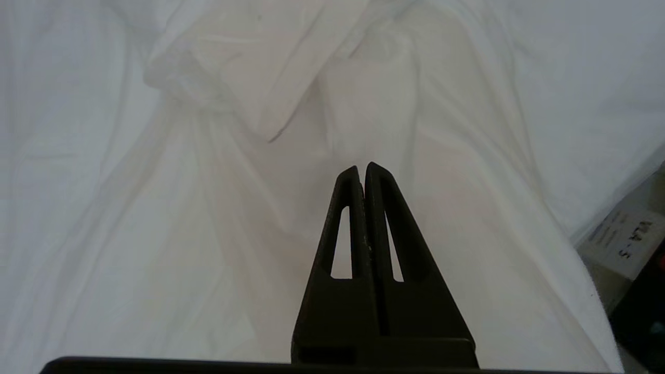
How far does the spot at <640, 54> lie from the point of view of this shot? 26.8 cm
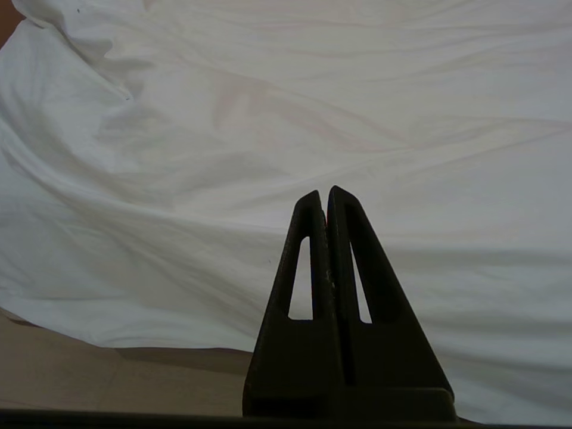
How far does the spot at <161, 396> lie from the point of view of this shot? 74.2 cm
